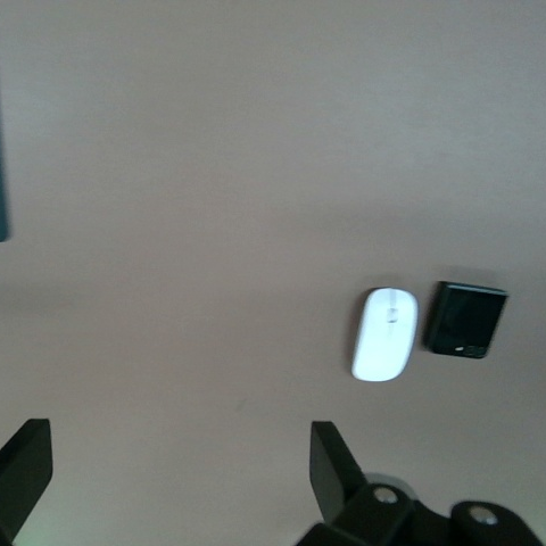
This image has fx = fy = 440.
(1) If the white mouse were shoved to the right across the picture, would it head toward the edge or the middle?
Solution: the edge
(2) If the white mouse were shoved to the right across the picture, would it head toward the middle or the edge?
Solution: the edge
(3) Suppose a check flags an error unless the phone sits left of the gripper from the camera's view. Would the check pass?
Solution: no
